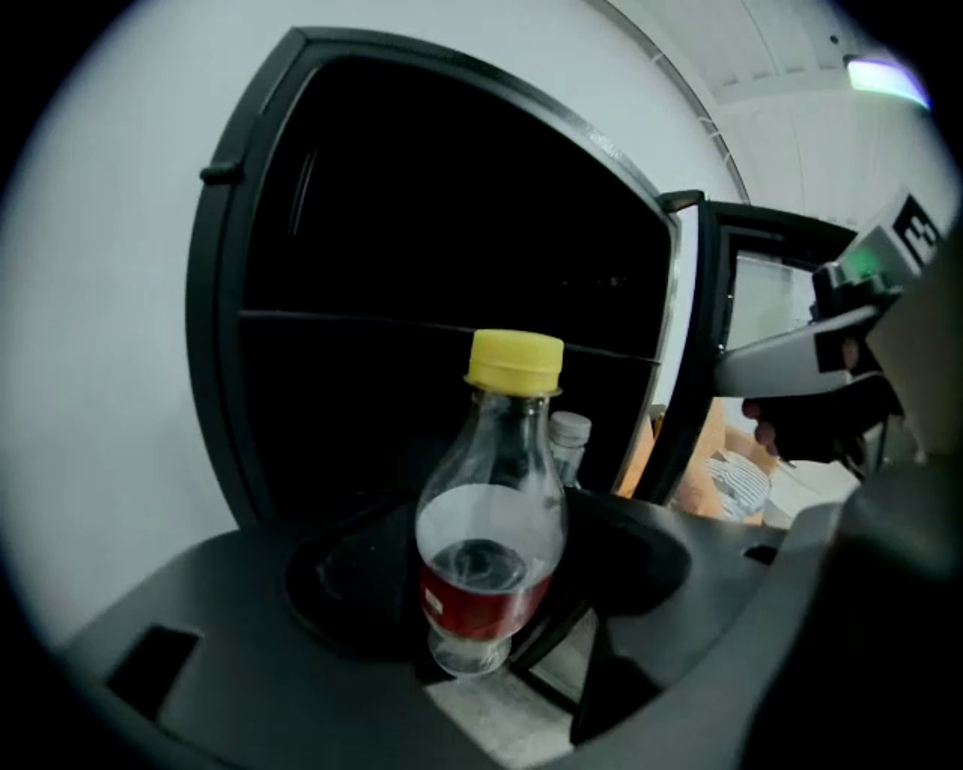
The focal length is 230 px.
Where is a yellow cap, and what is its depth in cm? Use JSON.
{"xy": [509, 361], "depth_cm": 6.2}
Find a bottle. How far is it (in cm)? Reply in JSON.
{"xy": [489, 519], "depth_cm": 6.2}
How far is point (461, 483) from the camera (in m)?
0.07
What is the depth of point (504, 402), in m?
0.07
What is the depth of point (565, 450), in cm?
20.1
